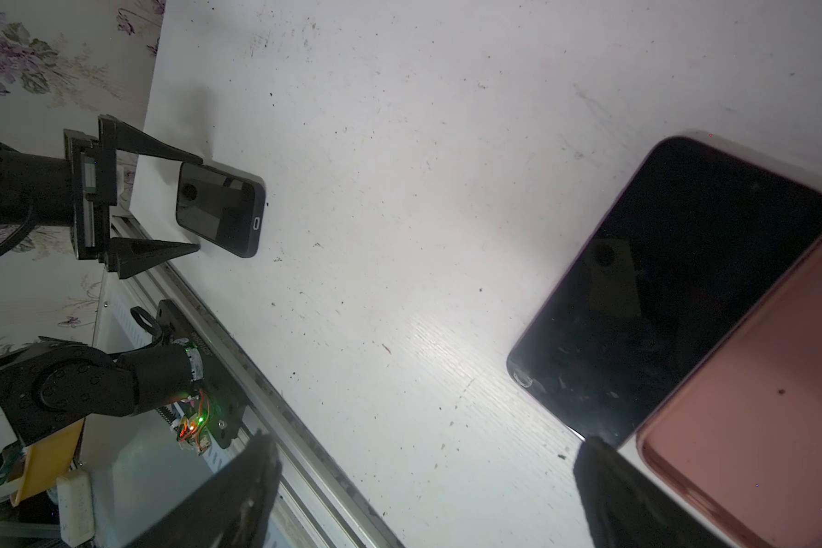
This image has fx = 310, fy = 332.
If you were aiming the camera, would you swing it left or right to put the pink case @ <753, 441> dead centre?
right
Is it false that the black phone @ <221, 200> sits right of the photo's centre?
yes
